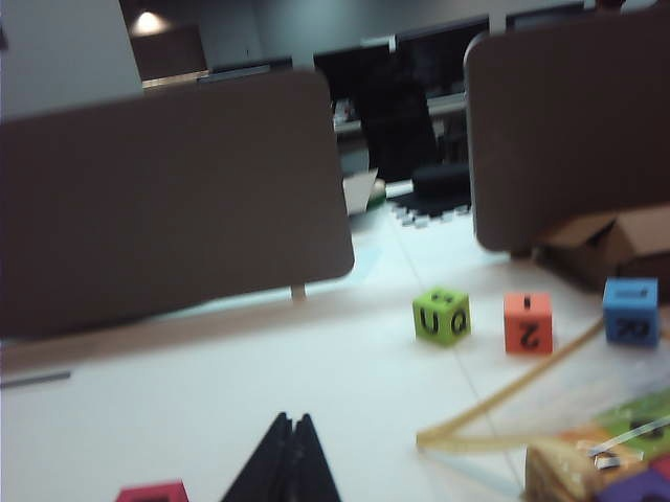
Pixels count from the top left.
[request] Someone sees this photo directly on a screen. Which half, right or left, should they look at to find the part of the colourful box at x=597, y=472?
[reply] right
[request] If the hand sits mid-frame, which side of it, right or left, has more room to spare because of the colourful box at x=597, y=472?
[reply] left
